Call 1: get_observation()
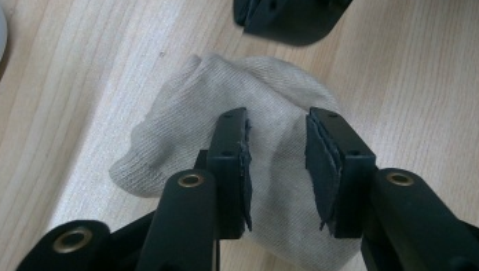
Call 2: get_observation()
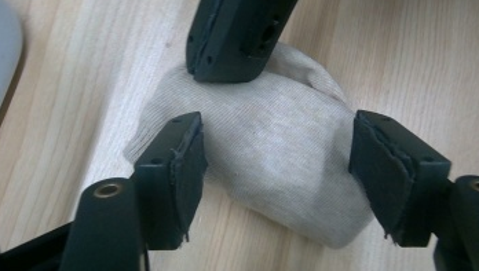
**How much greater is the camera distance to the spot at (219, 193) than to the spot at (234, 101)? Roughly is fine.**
1 inch

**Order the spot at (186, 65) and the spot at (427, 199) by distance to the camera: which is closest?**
the spot at (427, 199)

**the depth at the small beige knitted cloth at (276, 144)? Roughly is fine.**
4 inches

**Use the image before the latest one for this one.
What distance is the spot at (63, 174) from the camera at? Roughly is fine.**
5 inches

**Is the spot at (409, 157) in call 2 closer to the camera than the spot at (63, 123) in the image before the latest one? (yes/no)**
yes

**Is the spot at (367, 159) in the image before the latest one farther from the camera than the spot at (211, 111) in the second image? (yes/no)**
no

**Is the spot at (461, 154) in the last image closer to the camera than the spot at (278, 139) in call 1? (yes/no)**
no

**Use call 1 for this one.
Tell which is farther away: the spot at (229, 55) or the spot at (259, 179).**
the spot at (229, 55)

